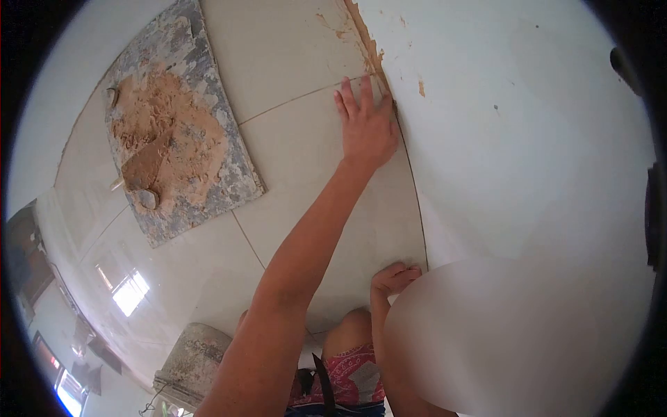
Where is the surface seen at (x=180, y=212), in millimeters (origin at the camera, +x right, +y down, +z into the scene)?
(-374, -9, 417)

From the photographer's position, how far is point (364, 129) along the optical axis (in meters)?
0.321

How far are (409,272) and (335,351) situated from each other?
10.48 inches

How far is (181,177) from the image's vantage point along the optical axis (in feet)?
1.258

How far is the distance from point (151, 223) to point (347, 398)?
66.0cm

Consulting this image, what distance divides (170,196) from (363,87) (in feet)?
1.574

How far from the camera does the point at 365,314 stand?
0.500m

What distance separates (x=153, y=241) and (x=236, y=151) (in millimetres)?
385

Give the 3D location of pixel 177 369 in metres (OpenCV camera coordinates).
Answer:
(-0.470, 0.456, 0.377)

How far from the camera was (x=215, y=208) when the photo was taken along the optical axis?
1.373 feet

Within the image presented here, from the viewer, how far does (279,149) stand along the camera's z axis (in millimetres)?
396

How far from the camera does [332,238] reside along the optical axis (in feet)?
1.052

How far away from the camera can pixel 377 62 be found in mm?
329

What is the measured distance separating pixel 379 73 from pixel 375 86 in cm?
3.7

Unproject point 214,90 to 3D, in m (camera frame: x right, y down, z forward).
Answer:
(-0.239, -0.248, 0.318)

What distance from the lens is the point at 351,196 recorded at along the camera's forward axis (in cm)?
31.9

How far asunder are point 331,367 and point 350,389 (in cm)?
8.1

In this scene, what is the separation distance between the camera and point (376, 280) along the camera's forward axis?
490mm
